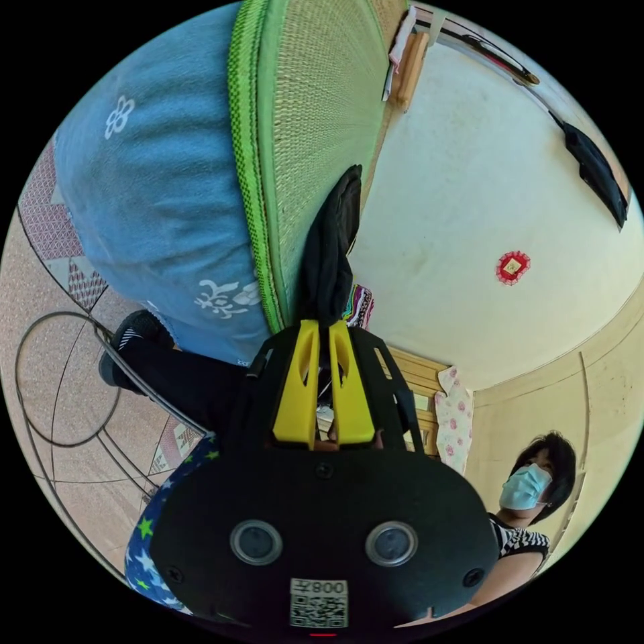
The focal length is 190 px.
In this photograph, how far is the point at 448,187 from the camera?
63.9 centimetres

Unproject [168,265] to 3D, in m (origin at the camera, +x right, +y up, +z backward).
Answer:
(-0.131, 0.054, -0.120)

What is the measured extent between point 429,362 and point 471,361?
57.0 centimetres

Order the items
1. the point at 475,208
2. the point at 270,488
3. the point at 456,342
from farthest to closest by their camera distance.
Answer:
1. the point at 456,342
2. the point at 475,208
3. the point at 270,488

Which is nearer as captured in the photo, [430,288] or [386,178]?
[386,178]

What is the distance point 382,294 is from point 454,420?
1.746 metres

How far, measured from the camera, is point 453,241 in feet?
2.887

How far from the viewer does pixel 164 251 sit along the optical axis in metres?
0.107

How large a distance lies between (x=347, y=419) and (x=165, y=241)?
0.539 feet

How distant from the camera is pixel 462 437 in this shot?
5.452ft

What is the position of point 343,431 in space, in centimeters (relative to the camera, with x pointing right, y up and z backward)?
(0.7, -3.8, -6.4)

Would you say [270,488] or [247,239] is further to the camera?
[247,239]

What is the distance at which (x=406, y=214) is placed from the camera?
2.840ft

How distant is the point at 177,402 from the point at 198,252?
1.117 ft

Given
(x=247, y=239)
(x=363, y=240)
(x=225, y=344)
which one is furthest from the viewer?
(x=363, y=240)

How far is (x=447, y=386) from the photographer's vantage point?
1947 millimetres

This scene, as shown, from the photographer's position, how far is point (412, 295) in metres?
1.386

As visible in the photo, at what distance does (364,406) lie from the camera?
7.2cm

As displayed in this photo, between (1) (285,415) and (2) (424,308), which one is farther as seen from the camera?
(2) (424,308)

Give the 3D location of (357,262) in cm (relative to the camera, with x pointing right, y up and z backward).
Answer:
(23.0, 48.2, -129.4)

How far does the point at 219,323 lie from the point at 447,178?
1.076 meters

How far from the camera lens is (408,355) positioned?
6.933 ft

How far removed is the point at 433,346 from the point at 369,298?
1.143m
